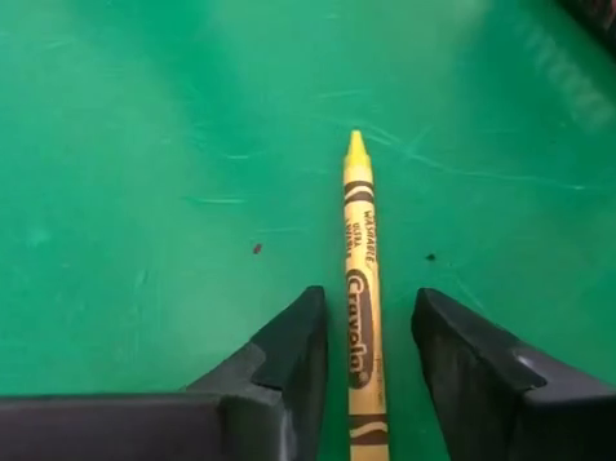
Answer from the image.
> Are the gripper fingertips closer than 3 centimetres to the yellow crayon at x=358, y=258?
Yes
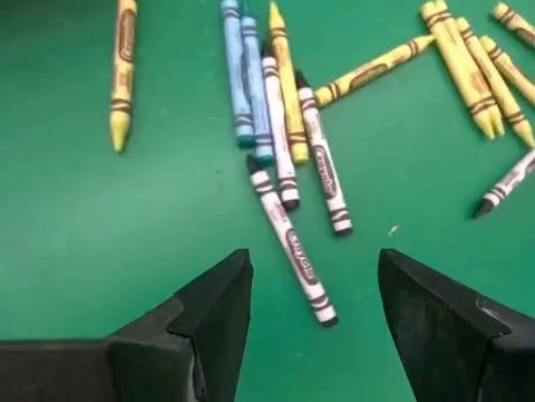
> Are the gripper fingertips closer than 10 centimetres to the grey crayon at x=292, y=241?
Yes
